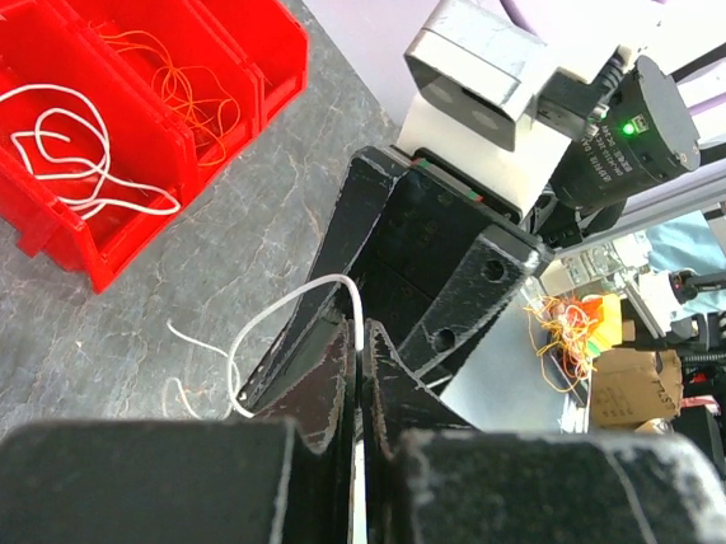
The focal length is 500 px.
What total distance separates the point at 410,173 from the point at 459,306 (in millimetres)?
54

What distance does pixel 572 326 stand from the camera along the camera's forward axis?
3.038ft

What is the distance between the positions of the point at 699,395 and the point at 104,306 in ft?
12.921

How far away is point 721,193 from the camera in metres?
0.673

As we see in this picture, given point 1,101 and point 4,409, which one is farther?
point 1,101

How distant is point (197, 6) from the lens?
0.446 metres

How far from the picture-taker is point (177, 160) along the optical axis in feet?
1.303

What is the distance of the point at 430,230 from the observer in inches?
7.64

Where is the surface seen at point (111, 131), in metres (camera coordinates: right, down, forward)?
(-0.202, -0.113, 0.398)

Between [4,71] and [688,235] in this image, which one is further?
[688,235]

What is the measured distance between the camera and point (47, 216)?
31.2 cm

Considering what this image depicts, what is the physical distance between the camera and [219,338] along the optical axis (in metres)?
0.445

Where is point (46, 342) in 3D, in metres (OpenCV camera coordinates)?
(-0.223, 0.050, 0.349)

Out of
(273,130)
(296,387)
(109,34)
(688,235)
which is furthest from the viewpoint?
(688,235)

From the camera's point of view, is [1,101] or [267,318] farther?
[267,318]

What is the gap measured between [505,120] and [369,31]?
0.662 meters

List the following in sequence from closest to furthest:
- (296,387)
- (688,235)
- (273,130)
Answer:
(296,387), (273,130), (688,235)

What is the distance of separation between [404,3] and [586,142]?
58.5 centimetres

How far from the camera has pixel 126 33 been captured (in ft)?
1.524

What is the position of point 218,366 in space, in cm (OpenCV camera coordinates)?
(-12.7, 8.3, 43.6)

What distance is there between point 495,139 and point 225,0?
0.491 m

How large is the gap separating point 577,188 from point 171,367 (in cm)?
33.3

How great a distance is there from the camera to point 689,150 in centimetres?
21.0
